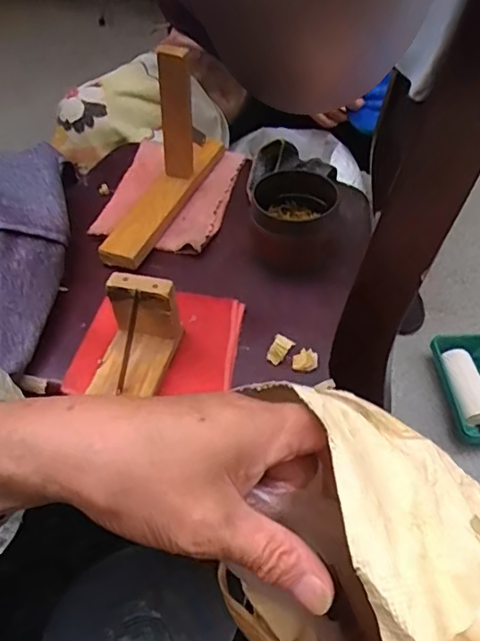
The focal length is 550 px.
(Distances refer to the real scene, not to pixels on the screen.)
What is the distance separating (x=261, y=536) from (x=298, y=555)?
1.8 centimetres

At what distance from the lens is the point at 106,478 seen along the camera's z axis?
21.3 centimetres

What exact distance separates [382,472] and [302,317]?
35.4 centimetres

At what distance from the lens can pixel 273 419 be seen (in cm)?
23.9

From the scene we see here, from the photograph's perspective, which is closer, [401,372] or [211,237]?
[211,237]

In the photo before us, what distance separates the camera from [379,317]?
40.2cm

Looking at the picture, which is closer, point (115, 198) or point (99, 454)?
point (99, 454)

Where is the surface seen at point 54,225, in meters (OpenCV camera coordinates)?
(-0.198, -0.101, 0.589)

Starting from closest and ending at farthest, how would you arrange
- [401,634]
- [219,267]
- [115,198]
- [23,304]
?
[401,634]
[23,304]
[219,267]
[115,198]

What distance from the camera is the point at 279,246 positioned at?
614 millimetres

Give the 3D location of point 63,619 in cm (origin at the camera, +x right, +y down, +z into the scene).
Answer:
(-25.2, 42.9, 77.9)

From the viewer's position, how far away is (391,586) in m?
0.201

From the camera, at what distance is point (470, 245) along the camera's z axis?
1316 mm

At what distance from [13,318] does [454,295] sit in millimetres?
967

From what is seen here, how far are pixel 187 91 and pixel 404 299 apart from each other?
427 millimetres

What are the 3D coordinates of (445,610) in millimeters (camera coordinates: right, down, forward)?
(78, 110, 208)

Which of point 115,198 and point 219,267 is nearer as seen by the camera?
point 219,267

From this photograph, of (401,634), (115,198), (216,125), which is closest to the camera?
(401,634)

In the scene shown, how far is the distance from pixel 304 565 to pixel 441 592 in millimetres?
54

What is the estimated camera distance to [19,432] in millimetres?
213

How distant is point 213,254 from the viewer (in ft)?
2.143

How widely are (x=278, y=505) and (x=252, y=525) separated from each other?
3.2 centimetres

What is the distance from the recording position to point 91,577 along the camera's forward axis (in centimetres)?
79.9
